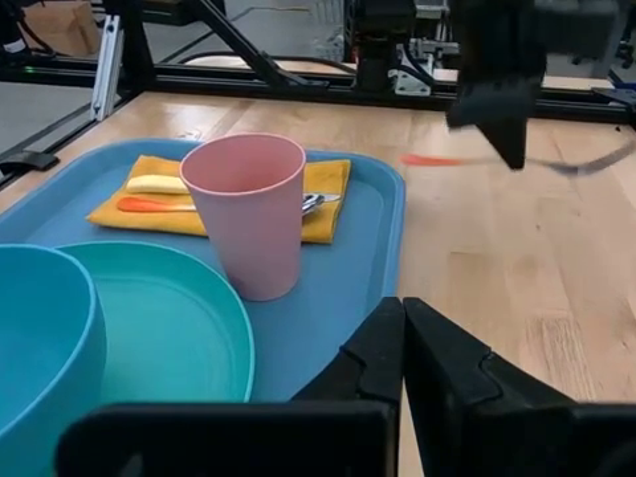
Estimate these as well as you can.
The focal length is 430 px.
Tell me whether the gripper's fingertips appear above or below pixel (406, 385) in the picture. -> Above.
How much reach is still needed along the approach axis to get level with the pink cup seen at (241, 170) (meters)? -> 0.208 m.
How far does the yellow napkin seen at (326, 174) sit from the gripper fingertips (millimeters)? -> 352 mm.
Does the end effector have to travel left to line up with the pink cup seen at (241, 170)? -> Yes.
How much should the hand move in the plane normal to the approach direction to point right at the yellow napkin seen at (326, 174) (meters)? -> Left by 0.043 m / down by 0.035 m.
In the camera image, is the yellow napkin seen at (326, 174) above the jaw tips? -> Yes.
